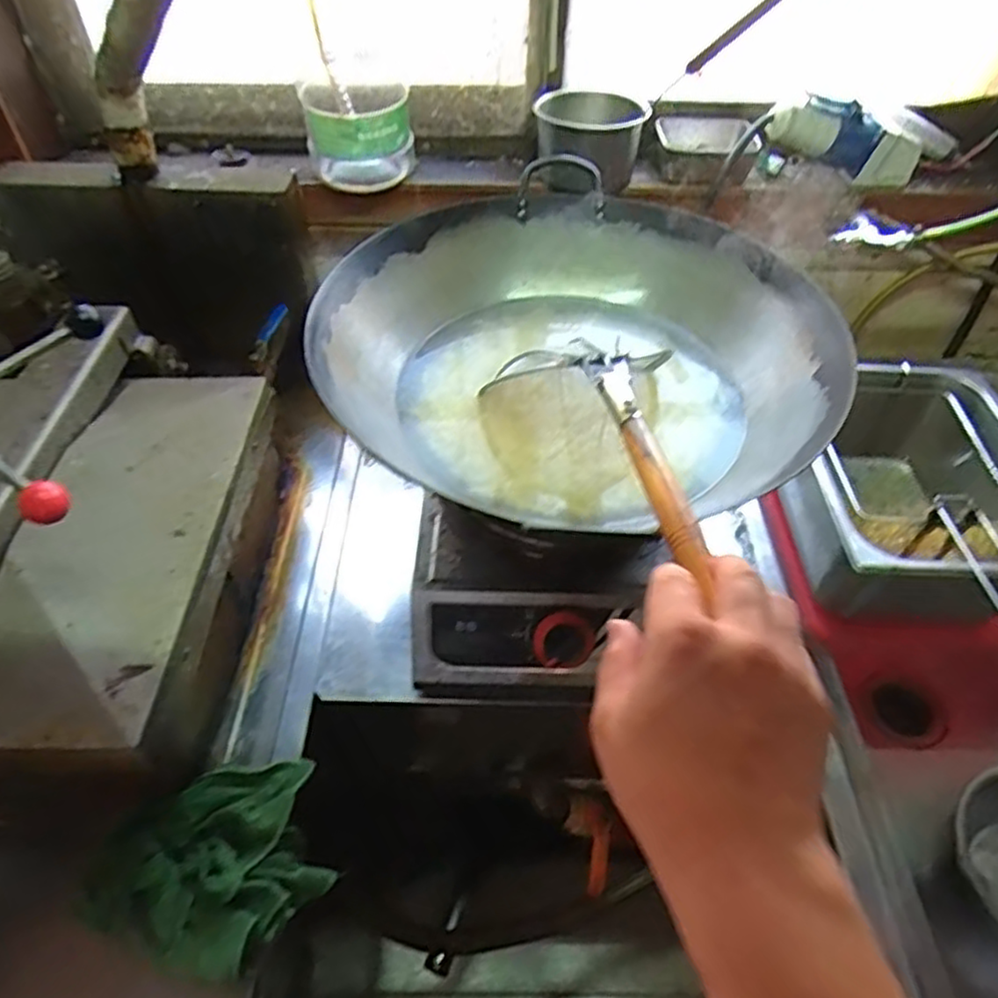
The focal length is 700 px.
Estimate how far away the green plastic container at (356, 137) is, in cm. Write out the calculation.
Edges: (307, 137), (415, 137)
True size ≈ 14.5 cm
Size in pixels = 415 - 307 = 108 px
Distance from the camera = focal length · true size / size in pixels = 700 · 14.5 / 108 = 94.0 cm
